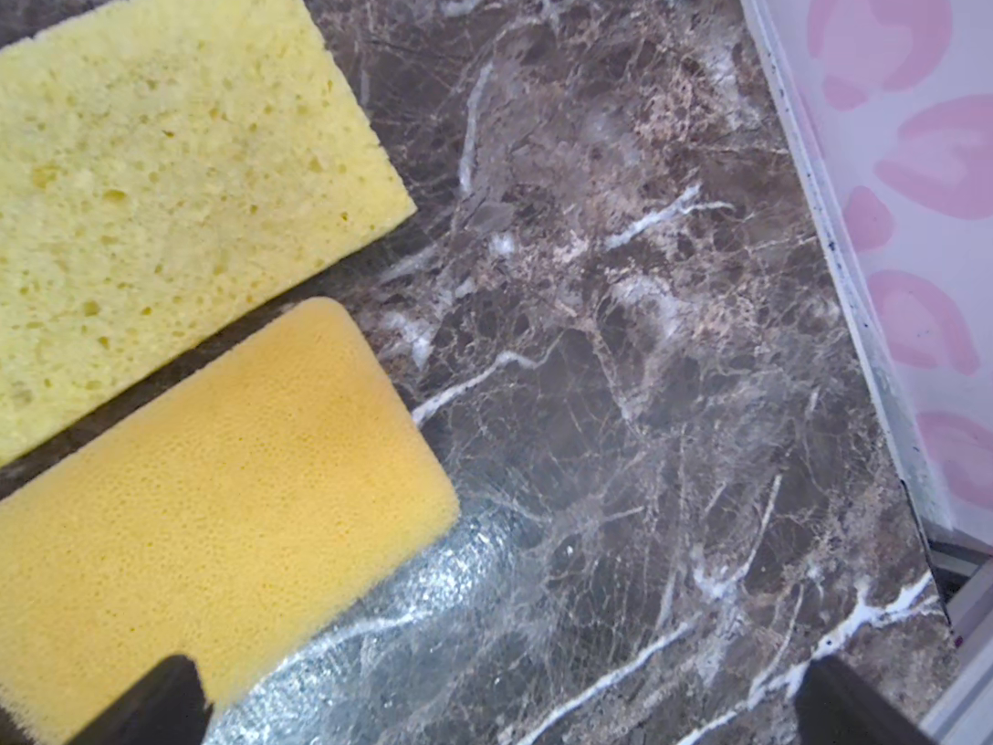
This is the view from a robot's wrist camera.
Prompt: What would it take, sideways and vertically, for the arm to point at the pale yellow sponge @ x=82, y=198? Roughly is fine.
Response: 10 centimetres left; 5 centimetres up

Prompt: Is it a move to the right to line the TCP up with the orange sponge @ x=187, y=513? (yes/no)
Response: no

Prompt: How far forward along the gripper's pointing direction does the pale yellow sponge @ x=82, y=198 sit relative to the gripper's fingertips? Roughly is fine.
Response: 9 centimetres

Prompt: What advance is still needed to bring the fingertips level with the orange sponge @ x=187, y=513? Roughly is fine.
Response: 5 centimetres

